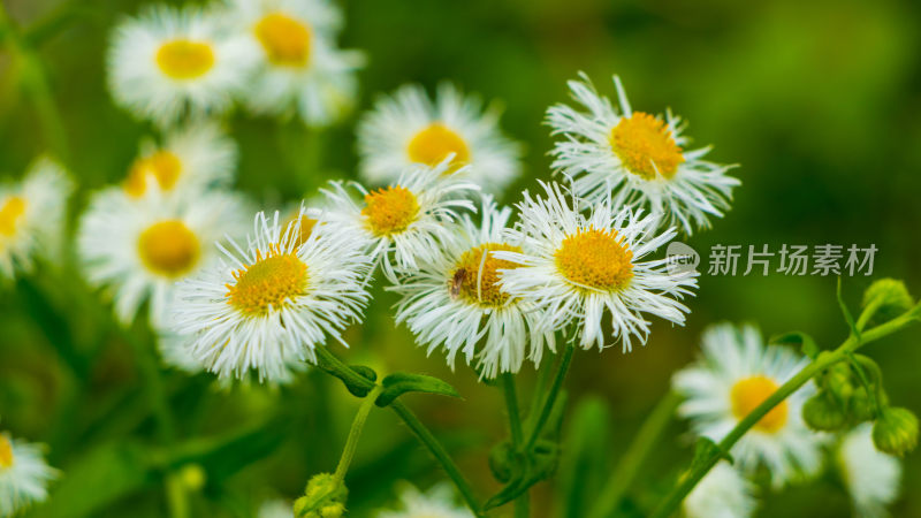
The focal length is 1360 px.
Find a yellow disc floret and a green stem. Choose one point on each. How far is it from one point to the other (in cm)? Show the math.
Yellow disc floret: at (267, 282), depth ≈ 14.2 cm
Green stem: at (550, 396), depth ≈ 14.1 cm
Difference across the image ≈ 3.2 cm
Depth difference = 14.2 - 14.1 = 0.1 cm
Straight-line distance = √(difference across the image² + depth difference²) = √(3.2² + 0.1²) = 3.2 cm
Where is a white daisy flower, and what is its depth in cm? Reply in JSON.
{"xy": [593, 268], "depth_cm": 14.1}
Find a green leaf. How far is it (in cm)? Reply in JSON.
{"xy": [411, 386], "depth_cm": 13.6}
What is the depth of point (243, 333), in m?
0.14
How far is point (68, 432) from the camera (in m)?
0.21
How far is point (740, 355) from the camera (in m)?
0.21
